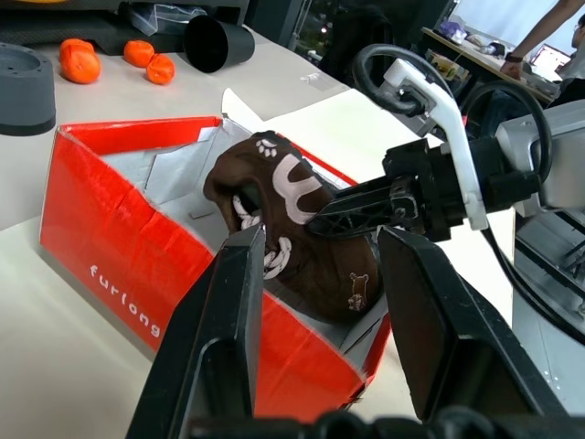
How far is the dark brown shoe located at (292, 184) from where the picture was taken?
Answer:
25.3 centimeters
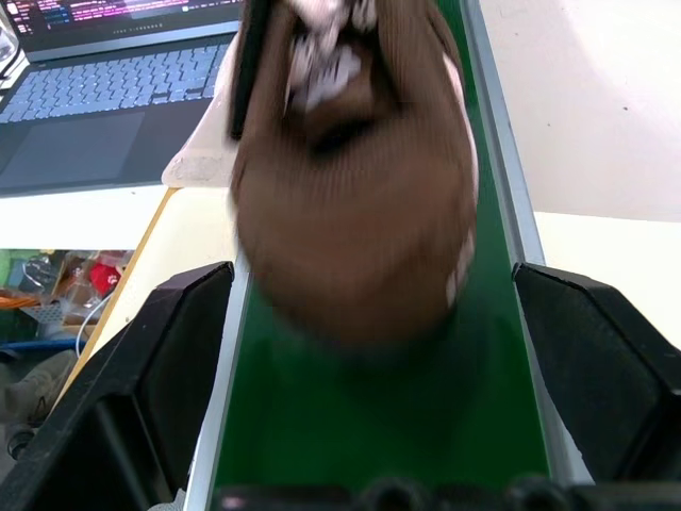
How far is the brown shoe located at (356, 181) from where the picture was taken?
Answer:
9.3 centimeters
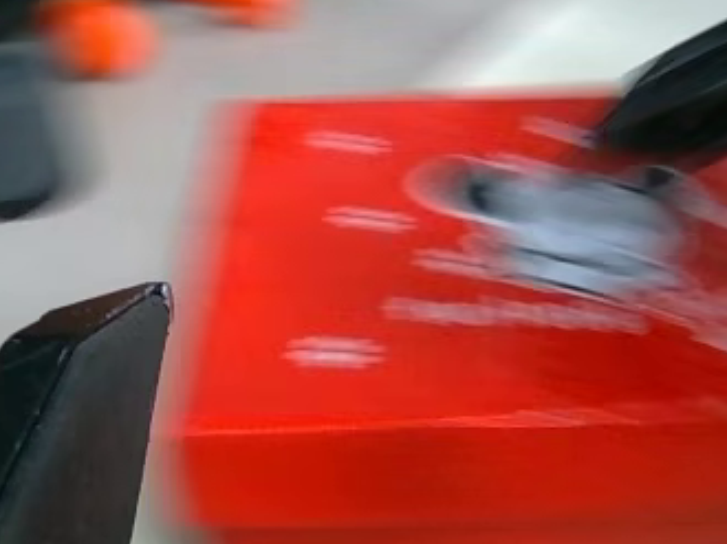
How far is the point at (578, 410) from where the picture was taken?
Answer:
17.5 centimeters
